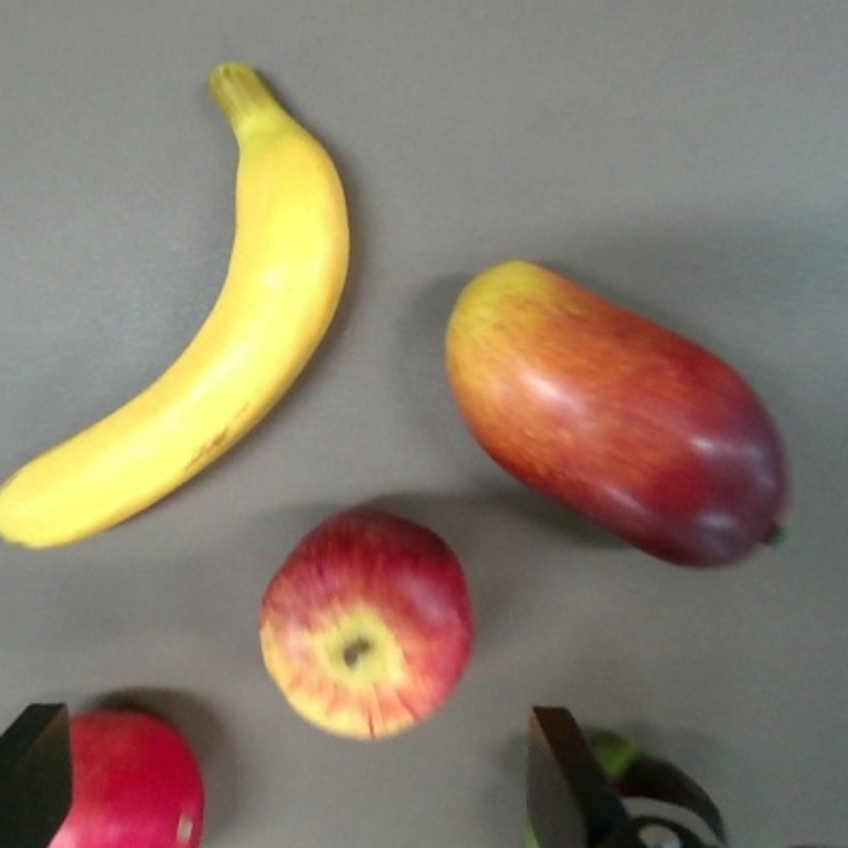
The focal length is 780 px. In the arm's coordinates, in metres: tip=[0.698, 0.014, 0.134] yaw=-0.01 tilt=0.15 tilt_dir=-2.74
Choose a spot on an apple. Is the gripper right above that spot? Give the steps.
Apple: at (366, 623)
Going straight down, the gripper lands at: (347, 621)
Error right in the picture ≈ 0.005 m
Error up in the picture ≈ -0.001 m
Picture right, in the arm's axes = (cos(yaw), sin(yaw)) = (cos(-0.01), sin(-0.01)) = (1.000, -0.010)
Picture up, in the arm's axes = (-sin(yaw), cos(yaw)) = (0.010, 1.000)
Move = error right × picture right + error up × picture up = 0.005 × (1.000, -0.010) + (-0.001) × (0.010, 1.000) = (0.005, -0.001) m
New position = tip + move = (0.698, 0.014) + (0.005, -0.001) = (0.703, 0.013) m
Length of the move = √(0.005² + (-0.001)²) = 0.005 m
Lined up (within 0.02 m)? 0.005 < 0.02, so yes
